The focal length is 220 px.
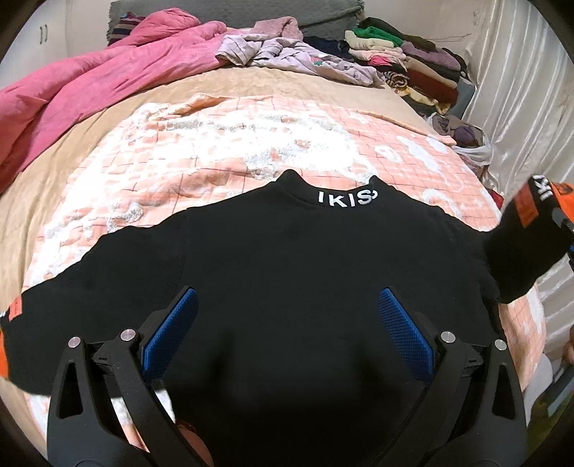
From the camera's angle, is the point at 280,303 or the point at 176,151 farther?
the point at 176,151

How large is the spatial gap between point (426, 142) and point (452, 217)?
0.332 m

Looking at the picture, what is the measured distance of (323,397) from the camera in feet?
0.446

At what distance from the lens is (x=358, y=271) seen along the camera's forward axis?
0.206 meters

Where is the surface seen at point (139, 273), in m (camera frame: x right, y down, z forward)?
(-0.129, 0.039, 0.160)

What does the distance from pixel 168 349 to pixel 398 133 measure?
2.033 ft

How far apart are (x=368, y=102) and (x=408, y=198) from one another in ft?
1.609

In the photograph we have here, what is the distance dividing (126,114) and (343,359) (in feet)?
2.049

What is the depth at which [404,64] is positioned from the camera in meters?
1.090

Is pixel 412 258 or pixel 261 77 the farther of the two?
pixel 261 77

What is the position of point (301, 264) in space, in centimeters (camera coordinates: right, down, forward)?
(1.3, 3.2, 20.1)

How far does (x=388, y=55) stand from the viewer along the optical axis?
106.3cm

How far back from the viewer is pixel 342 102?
54.8 cm

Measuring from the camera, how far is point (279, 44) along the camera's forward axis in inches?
27.17

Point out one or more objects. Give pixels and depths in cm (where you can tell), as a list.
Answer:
- sleeve (527,247)
- small black sweatshirt (287,266): 19.7 cm
- pink duvet (89,86)

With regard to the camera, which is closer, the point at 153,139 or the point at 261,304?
the point at 261,304

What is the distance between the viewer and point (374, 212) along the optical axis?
26.4cm

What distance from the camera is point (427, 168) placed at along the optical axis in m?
0.401
